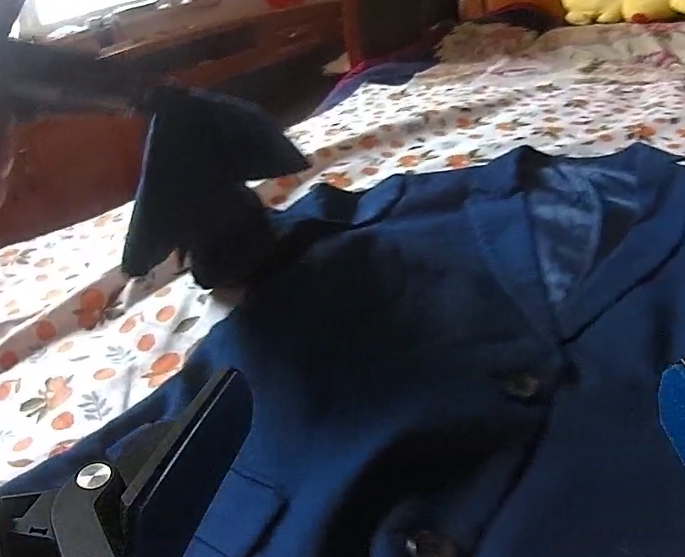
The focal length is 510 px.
(1) What's the distance between the jacket at (622, 324) and the spot at (429, 528) (inches)?
Solution: about 7.2 inches
(2) Between the spot at (516, 114) and the jacket at (622, 324), what's closest to the camera?
Solution: the jacket at (622, 324)
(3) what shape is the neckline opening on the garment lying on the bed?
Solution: it's v-shaped.
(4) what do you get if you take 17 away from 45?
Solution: 45 minus 17 is 28.
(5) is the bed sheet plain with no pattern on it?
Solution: no, it's printed with orange fruit and leaves.
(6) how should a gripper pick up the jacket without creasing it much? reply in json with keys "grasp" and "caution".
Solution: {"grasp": "pinch the fabric gently at both shoulders and lift slowly", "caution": "avoid pulling on the buttons or crushing the lapels"}
